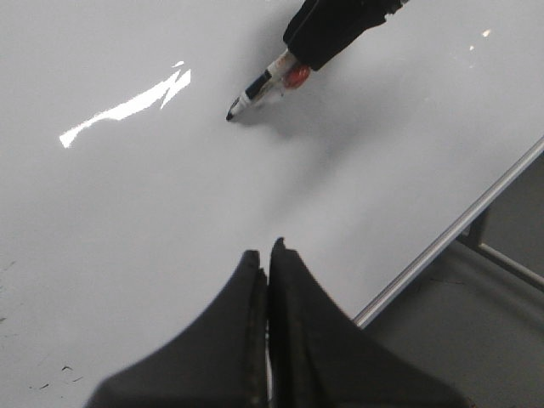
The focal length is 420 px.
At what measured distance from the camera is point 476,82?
1.686 feet

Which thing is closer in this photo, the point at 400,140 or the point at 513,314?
the point at 400,140

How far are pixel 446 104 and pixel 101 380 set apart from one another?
0.458 metres

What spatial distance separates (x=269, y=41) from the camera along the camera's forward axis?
1.324 feet

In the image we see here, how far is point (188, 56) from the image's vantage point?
1.212 ft

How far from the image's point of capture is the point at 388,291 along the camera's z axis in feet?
1.548

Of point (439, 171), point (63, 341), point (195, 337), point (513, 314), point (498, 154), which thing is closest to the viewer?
point (195, 337)

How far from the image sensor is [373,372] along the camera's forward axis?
2.52 inches

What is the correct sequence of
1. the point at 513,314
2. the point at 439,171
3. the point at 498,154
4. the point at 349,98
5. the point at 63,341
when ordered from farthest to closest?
the point at 513,314, the point at 498,154, the point at 439,171, the point at 349,98, the point at 63,341

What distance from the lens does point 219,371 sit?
62 millimetres

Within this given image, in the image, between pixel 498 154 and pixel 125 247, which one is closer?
pixel 125 247

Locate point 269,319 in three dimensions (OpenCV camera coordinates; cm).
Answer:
(-0.1, 3.6, 11.2)

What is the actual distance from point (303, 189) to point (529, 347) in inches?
46.62

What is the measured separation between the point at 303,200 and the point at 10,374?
28.4 centimetres

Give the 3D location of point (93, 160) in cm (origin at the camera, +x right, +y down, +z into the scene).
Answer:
(-14.4, -2.0, 33.7)

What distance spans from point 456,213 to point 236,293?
0.480 metres

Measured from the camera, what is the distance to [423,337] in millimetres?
1290

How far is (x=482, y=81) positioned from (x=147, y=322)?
0.469 m

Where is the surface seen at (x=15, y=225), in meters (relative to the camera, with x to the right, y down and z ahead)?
(-0.190, 0.030, 0.311)

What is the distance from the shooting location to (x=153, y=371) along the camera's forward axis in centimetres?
6.2

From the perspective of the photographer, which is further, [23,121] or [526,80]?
[526,80]

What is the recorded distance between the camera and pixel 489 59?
0.520m

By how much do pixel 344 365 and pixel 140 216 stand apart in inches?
12.43
